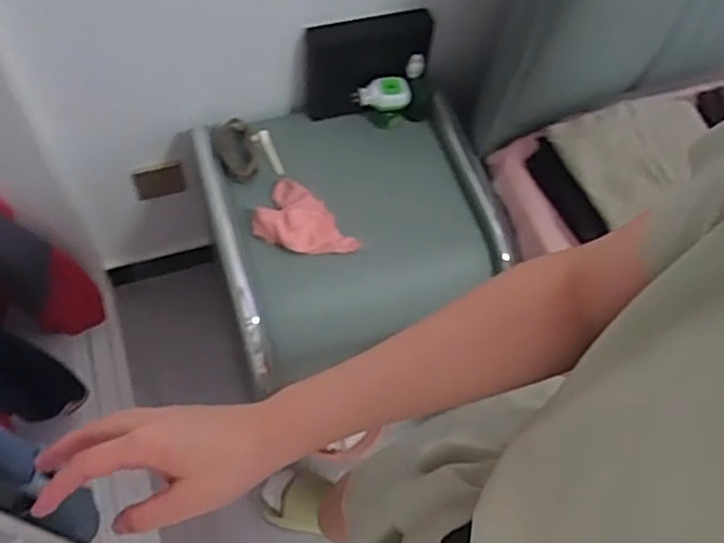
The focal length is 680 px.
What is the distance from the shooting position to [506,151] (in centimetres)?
106.7

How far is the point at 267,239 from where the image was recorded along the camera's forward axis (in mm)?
1011

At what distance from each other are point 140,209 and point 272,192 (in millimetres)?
343

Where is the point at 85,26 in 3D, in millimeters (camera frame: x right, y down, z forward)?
(-379, -337, 903)

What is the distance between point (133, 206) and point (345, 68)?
18.63 inches

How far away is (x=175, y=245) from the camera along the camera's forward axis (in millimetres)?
1406

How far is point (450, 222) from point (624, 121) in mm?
294

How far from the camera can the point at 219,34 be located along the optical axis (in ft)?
3.308

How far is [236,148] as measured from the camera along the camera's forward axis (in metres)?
1.070

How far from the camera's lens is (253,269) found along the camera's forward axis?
100.3 centimetres

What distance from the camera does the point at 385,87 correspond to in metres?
1.082

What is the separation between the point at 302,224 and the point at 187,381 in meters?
0.728

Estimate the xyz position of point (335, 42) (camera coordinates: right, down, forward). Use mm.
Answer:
(-45, -364, 1056)

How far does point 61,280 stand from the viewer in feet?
3.961

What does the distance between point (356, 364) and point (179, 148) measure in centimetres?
82.8

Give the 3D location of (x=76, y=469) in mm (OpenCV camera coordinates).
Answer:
(-164, 112, 386)

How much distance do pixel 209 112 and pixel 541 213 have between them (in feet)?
1.821

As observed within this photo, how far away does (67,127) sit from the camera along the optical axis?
3.382ft
